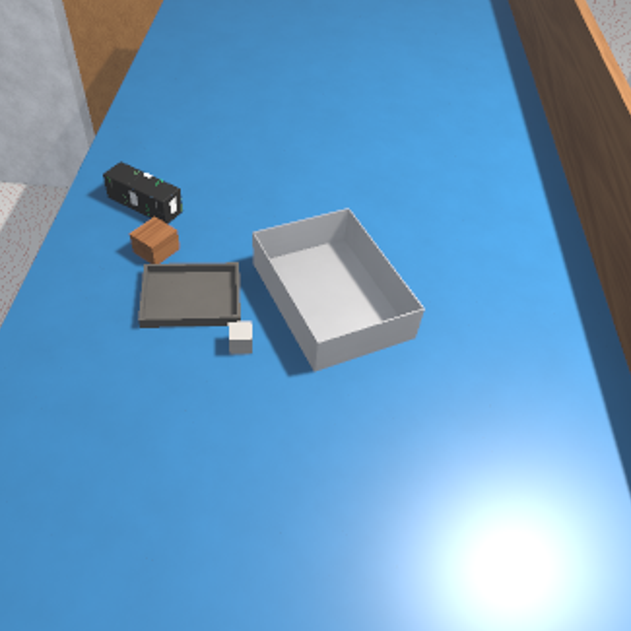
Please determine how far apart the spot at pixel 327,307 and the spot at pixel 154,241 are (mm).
255
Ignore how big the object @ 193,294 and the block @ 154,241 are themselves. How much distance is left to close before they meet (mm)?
11
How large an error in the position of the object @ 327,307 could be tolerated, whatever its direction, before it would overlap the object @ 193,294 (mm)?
24
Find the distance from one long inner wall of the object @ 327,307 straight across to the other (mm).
144
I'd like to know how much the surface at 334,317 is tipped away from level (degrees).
0
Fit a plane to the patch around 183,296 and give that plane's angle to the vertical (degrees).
90
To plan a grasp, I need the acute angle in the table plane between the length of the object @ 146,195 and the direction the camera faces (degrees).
64
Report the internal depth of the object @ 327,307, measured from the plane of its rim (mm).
56
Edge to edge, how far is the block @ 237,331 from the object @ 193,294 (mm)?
19
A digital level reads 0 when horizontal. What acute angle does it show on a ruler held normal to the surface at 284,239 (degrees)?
0
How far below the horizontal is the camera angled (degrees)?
48
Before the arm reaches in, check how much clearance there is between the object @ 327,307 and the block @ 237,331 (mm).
51
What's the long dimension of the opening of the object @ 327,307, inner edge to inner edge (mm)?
205
